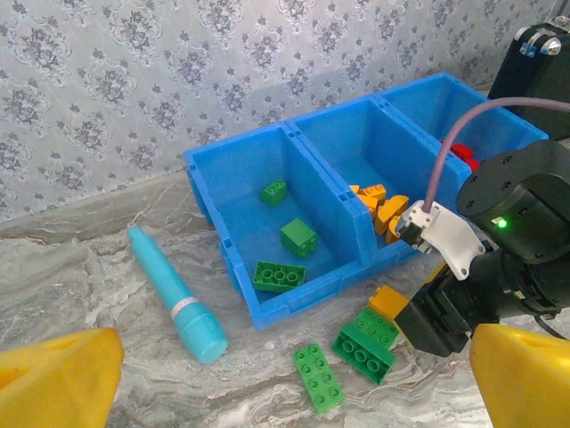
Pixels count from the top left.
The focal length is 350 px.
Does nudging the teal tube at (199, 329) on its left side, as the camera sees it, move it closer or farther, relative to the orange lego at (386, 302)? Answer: closer
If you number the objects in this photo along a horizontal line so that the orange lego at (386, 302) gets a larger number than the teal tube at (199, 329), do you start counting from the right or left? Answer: left
